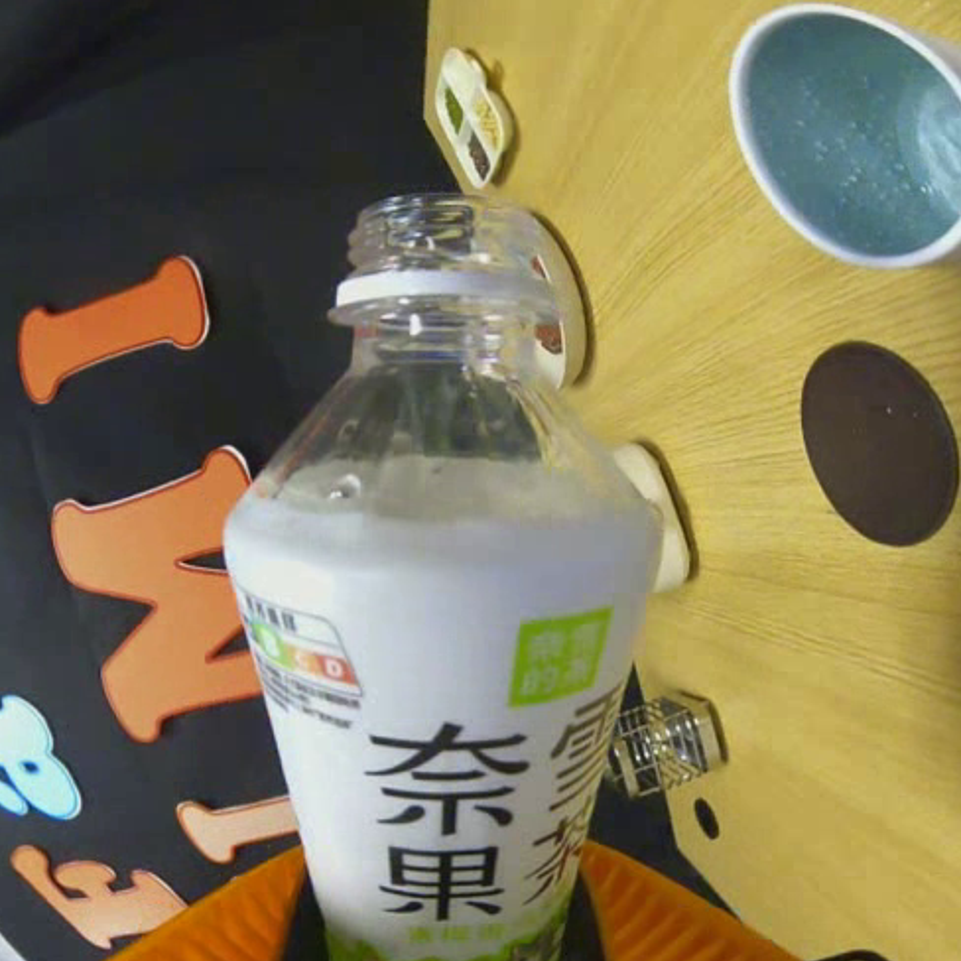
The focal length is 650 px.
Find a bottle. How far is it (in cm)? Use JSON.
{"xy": [438, 528], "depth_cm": 6.7}
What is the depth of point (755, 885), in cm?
48.3
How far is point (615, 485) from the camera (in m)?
0.08
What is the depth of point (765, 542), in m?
0.34
